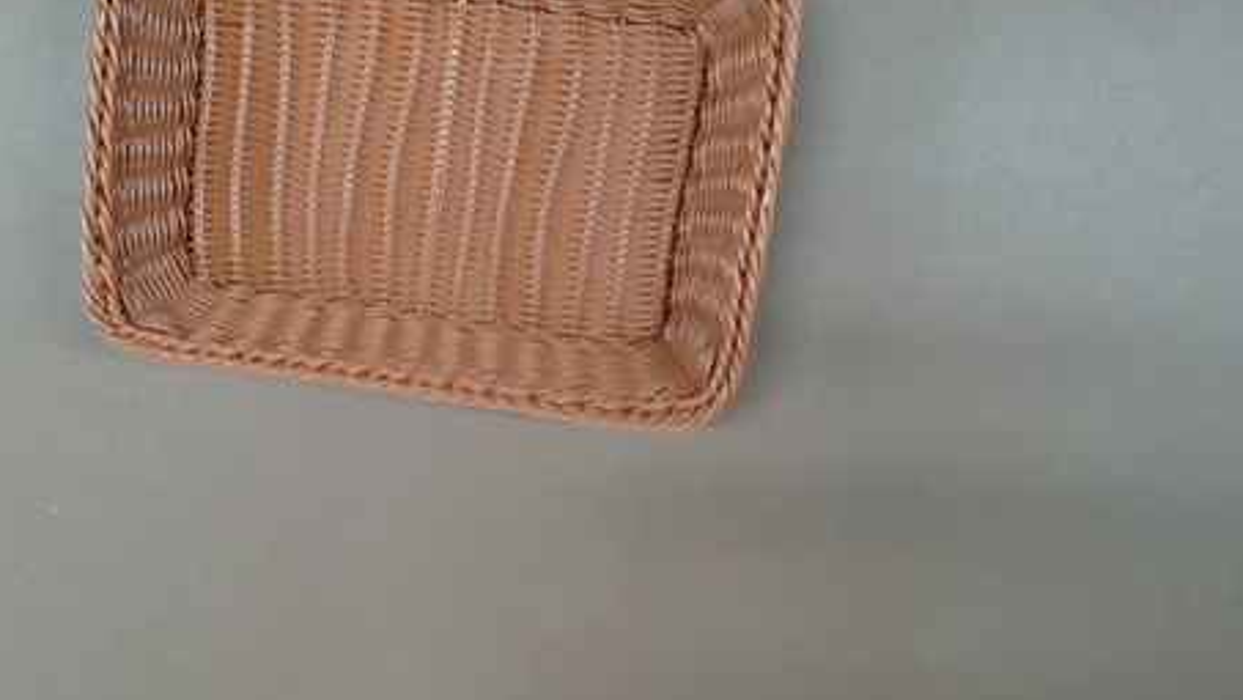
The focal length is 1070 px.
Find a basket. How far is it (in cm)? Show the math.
Position in the image: (423, 141)
Edge pixels: (91, 92), (775, 192)
Size in the image = sqrt((775 - 91)^2 + (192 - 92)^2) = 691 px
Actual size: about 35.0 cm
Distance = focal length * actual size / size in the image = 1070 * 35.0 / 691 = 54.2 cm
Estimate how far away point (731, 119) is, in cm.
55.6
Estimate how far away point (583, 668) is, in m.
0.655
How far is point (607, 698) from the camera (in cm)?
65.9
